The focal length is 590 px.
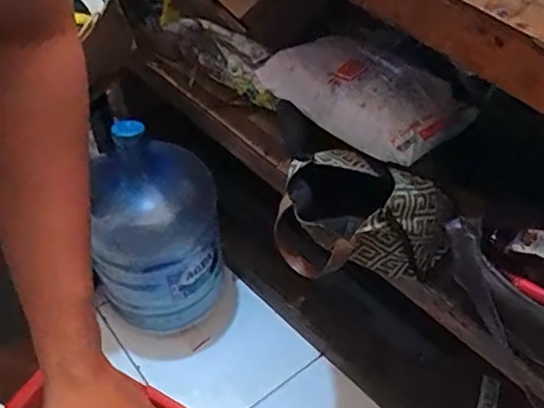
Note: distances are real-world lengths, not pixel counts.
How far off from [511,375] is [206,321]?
73.8cm

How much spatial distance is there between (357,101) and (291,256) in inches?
9.75

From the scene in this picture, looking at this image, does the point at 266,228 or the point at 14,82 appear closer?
the point at 14,82

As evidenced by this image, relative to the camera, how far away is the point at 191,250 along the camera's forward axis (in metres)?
1.160

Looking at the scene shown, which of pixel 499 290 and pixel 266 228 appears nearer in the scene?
pixel 499 290

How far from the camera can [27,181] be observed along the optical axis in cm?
40.7

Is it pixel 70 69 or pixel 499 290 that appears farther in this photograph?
pixel 499 290

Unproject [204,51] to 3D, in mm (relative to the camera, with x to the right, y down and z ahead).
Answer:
(-113, -259, 1024)

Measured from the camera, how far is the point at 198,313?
4.364 ft

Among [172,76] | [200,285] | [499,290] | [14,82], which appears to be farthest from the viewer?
[200,285]

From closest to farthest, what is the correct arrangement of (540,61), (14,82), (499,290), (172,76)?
(14,82) → (540,61) → (499,290) → (172,76)

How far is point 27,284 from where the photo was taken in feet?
1.390

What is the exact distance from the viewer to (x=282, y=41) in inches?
41.64

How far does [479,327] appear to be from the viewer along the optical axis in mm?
799

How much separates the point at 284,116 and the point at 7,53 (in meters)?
0.610

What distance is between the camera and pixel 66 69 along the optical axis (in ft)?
1.303

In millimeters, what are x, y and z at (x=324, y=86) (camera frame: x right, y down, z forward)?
(81, -178, 895)

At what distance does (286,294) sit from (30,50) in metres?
0.993

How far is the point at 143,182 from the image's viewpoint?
43.53 inches

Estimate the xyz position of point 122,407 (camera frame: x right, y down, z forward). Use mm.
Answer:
(-110, 151, 439)

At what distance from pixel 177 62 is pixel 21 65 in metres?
0.778

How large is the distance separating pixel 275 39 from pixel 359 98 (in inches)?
10.78

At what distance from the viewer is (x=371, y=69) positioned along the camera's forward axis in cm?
87.9
